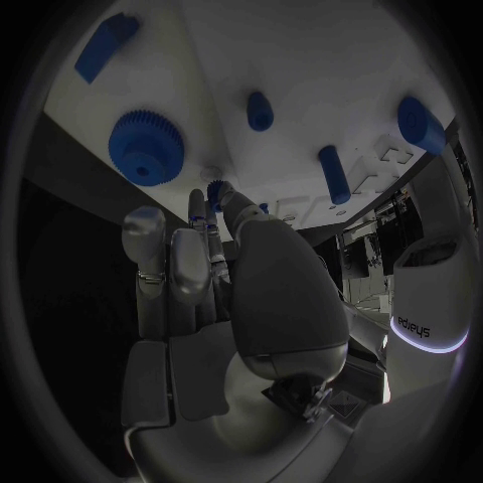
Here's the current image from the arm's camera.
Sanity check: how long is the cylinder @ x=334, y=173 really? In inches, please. 1.5 in end to end.
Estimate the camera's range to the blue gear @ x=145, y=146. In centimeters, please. I'd say 7.0 cm.
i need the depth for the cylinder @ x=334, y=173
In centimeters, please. Maybe 8.4 cm.
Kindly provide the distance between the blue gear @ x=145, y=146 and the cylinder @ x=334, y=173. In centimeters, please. Just about 13.8 cm.
